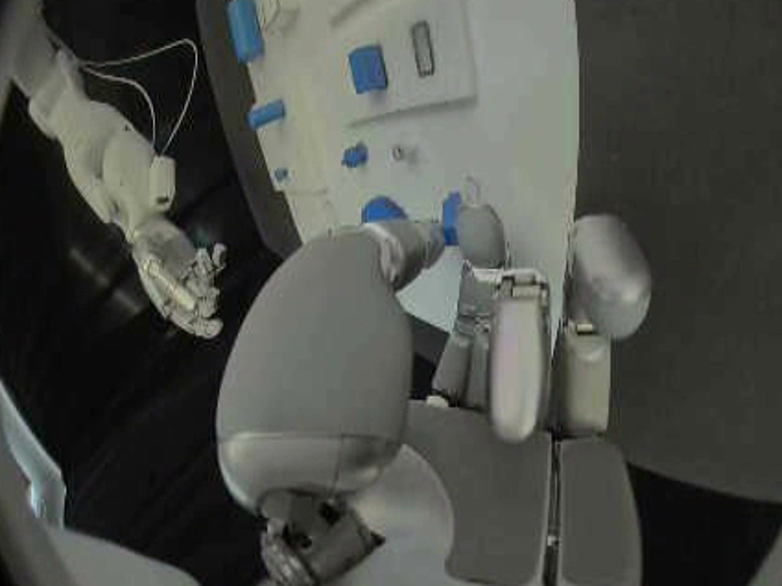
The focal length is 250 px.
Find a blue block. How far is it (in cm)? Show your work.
Location: (367, 65)
Opposite edges: (363, 47), (372, 90)
Span in pixels = √((372 - 363)² + (90 - 47)²) = 44 px
Actual span ≈ 2.3 cm
Distance from the camera = focal length × actual span / span in pixels = 250 × 2.3 / 44 = 13.1 cm
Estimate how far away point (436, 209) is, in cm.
17.5
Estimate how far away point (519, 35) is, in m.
0.093
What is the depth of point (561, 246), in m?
0.128
